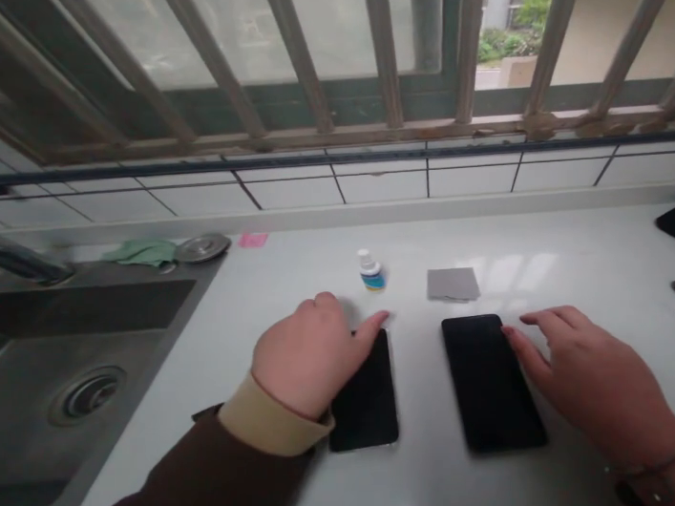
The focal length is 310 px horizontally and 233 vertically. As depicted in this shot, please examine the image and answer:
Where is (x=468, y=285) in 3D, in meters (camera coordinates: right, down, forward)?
(0.192, 0.065, 0.427)

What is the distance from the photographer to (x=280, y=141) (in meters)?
0.453

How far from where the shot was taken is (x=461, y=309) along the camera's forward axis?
0.402m

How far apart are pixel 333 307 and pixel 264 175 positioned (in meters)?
0.311

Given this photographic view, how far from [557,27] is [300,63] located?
304 millimetres

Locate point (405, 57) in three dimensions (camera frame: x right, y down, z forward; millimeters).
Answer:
(104, -411, 429)

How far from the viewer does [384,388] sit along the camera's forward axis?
1.146 feet

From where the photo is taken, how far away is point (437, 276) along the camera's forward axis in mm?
451

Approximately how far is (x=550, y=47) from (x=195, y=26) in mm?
406

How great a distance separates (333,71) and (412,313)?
524 mm

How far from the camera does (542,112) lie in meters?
0.347

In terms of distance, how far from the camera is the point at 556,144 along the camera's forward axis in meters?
0.374

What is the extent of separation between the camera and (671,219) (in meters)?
0.389

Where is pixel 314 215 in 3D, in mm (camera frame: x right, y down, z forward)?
(-36, -91, 573)

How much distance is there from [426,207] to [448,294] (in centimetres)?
21.3

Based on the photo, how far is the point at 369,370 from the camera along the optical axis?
0.360 metres

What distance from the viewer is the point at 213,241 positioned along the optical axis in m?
0.603
